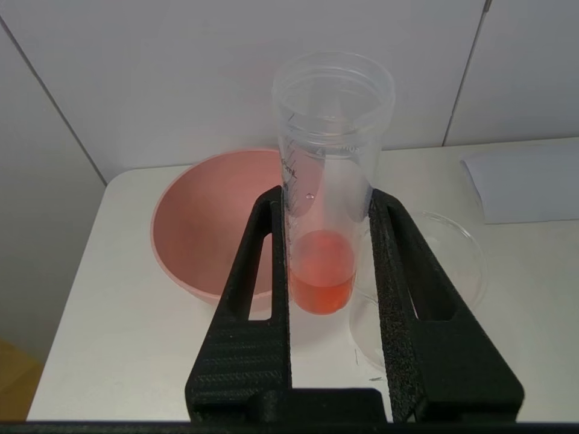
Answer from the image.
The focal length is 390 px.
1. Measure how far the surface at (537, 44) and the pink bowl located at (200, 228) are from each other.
Somewhere around 14.0 in.
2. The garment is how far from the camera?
I can't find the garment in this picture.
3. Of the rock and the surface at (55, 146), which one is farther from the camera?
I'd need a view that shows the rock, and this one doesn't.
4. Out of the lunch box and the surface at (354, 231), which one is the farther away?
The camera can't see the lunch box from here.
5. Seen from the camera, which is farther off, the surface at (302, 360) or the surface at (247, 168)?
The surface at (247, 168), I'd say.
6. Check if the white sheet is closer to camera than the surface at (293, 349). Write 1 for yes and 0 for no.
0
